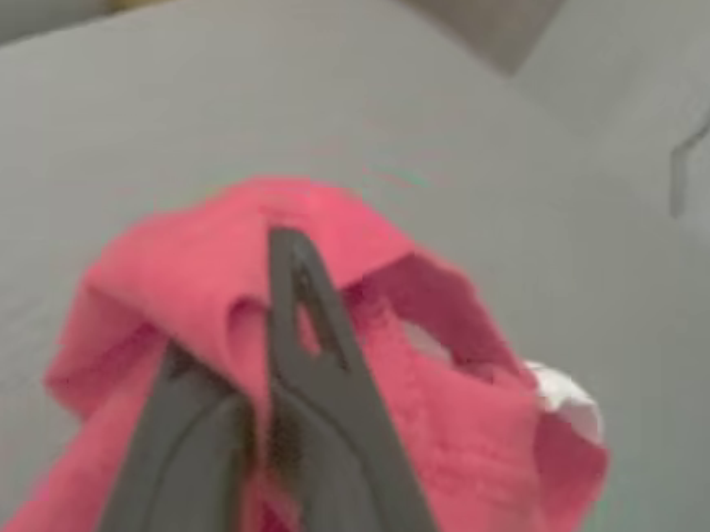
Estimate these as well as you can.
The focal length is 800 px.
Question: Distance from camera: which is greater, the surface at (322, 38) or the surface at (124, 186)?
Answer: The surface at (322, 38).

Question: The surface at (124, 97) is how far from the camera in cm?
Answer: Roughly 40.3 centimetres.

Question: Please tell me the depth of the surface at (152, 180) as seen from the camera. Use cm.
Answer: Roughly 36.9 centimetres.

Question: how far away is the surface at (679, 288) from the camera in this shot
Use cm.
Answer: Roughly 52.4 centimetres.

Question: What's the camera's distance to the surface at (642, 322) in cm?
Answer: Roughly 48.2 centimetres.

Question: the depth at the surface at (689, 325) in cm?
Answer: Roughly 50.5 centimetres.

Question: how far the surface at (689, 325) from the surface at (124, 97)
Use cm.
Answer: Roughly 35.6 centimetres.

